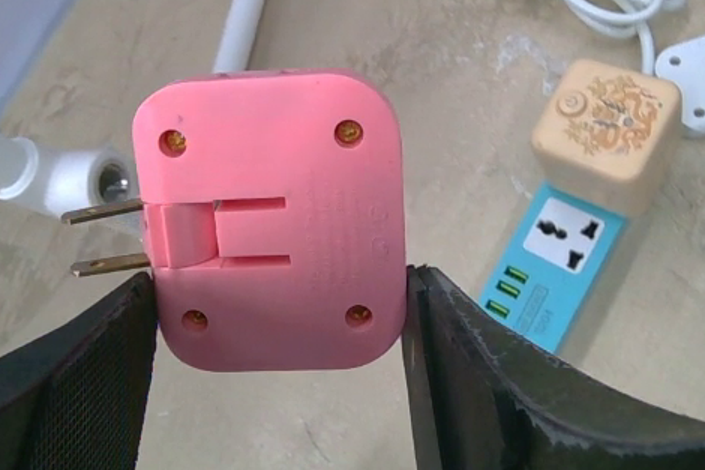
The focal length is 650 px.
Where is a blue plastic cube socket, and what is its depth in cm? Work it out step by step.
Pixel: (534, 290)
Edge pixels: (509, 242), (592, 287)
Apparent size = sqrt((592 - 509)^2 + (287 - 242)^2) = 94 px
True size: about 4.9 cm
Distance from the camera = focal length * true size / apparent size = 650 * 4.9 / 94 = 33.9 cm
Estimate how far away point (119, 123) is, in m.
0.551
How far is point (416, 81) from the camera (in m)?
0.459
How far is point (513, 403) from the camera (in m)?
0.073
